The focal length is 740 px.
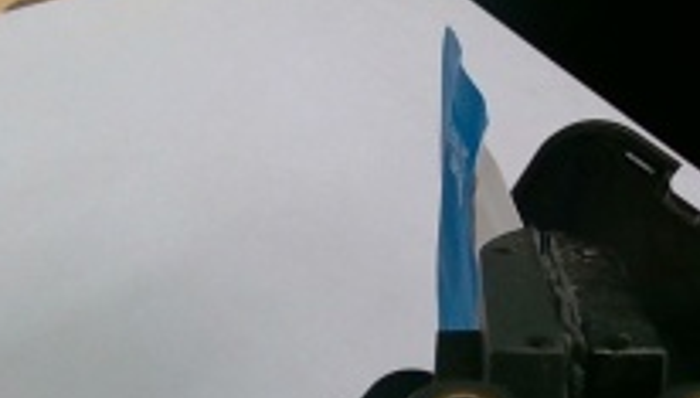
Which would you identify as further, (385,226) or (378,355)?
(385,226)

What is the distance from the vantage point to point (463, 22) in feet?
1.627

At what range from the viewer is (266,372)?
0.285 meters

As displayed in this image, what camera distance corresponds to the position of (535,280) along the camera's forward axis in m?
0.099

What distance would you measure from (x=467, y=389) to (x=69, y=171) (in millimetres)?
285

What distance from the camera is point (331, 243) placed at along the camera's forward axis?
33.8 centimetres

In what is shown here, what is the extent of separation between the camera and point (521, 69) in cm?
47.7

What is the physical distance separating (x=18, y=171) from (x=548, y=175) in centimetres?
23.1

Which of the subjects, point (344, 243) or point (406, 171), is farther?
point (406, 171)

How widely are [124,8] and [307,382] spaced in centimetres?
23.1

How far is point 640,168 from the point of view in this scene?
17.1 centimetres

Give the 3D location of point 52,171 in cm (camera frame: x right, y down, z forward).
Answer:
(-11.9, -1.0, 32.8)

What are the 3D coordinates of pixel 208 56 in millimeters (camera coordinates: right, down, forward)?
(-70, -72, 405)

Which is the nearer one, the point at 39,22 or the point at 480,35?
the point at 39,22

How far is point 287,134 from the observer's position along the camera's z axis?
0.380 metres

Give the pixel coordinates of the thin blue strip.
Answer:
[460,164]

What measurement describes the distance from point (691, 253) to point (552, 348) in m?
0.105

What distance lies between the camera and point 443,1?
1.668 ft
